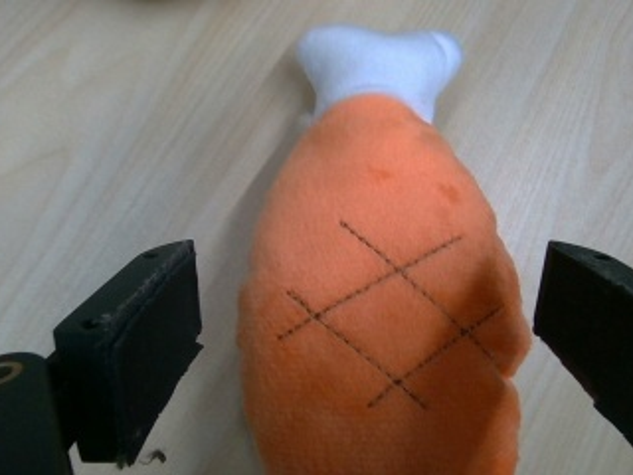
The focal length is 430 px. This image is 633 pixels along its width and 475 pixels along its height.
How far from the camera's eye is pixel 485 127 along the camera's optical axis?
163mm

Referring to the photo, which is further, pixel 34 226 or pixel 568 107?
pixel 568 107

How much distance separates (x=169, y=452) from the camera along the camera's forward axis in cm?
13.5

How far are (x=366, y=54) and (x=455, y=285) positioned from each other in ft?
0.24

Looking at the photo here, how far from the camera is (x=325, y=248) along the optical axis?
10.3 cm

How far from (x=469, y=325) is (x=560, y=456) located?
0.09 meters

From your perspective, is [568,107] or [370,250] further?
[568,107]

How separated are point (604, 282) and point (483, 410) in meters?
0.04

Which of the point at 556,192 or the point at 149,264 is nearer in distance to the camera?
the point at 149,264

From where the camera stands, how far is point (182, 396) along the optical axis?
0.451 ft

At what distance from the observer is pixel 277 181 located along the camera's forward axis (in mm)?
118

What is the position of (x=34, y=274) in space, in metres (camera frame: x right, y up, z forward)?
(-0.090, -0.012, 0.139)

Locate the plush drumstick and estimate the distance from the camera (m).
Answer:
[382,297], 0.100 m

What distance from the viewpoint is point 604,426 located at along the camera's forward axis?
0.15m

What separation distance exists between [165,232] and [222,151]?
3.4 cm

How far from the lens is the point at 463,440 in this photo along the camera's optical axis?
0.10m

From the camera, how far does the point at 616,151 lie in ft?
0.55

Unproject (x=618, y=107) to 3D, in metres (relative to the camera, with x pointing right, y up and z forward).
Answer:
(0.124, 0.053, 0.171)
